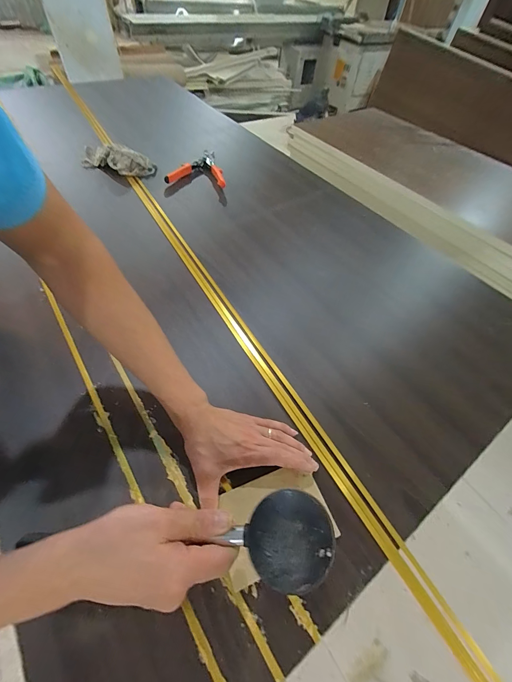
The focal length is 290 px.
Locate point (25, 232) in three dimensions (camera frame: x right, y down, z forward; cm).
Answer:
(-23.3, -11.1, 29.4)

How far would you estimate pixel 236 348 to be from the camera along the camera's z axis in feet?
1.706

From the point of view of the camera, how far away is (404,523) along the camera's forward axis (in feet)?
1.247

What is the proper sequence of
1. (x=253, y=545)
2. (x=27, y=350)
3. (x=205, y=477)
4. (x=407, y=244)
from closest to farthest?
(x=253, y=545), (x=205, y=477), (x=27, y=350), (x=407, y=244)

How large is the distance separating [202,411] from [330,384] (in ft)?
0.737

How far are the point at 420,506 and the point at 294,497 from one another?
0.270 metres

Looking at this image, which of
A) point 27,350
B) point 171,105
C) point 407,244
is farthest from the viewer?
point 171,105

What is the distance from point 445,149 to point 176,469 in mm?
2392

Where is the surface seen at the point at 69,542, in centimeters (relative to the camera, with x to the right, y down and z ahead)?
(-14.6, 15.8, 22.7)

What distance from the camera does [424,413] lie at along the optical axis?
1.529ft

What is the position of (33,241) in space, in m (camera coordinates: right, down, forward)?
(-0.231, -0.104, 0.300)

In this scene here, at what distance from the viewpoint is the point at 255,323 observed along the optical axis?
1.804 feet

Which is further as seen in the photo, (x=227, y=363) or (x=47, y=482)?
(x=227, y=363)

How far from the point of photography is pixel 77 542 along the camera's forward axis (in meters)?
0.226

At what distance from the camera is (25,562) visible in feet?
0.717

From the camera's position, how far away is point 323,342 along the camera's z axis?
53.8cm

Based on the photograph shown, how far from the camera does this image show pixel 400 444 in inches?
17.31

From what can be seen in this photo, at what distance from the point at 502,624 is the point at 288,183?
1625 mm

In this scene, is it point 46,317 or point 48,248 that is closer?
point 48,248

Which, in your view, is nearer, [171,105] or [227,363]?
[227,363]

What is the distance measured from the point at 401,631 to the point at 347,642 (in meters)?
0.181

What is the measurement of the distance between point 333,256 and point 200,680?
72.6 cm

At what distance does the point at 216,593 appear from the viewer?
0.325m
